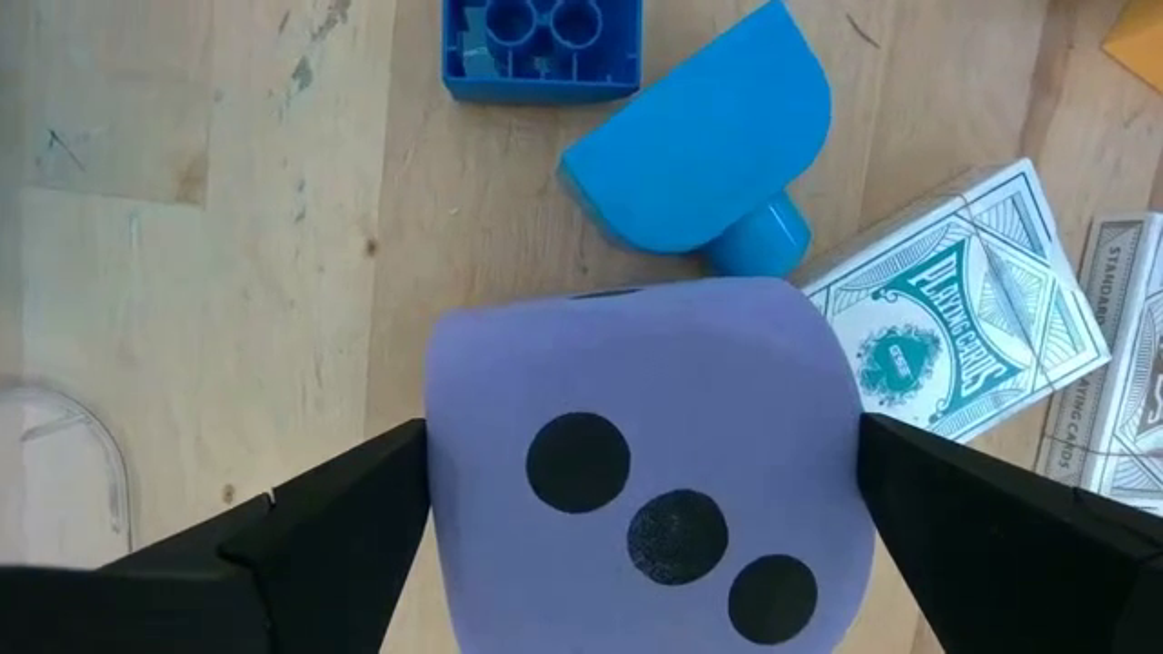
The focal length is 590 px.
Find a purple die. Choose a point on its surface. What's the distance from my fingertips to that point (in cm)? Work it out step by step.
Where the fingertips would meet: pixel (640, 436), depth ≈ 11.0 cm
Purple die: pixel (651, 516), depth ≈ 10.0 cm
Forward = object depth - fingertip depth = 10.0 - 11.0 = -1.0 cm
Right of the fingertips ≈ 0.1 cm
Down from the fingertips ≈ 1.2 cm
Distance = √(forward² + right² + down²) = √((-1.0)² + 0.1² + 1.2²) = 1.6 cm
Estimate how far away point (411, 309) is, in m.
0.151
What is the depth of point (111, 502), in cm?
15.5
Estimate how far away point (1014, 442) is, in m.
0.173
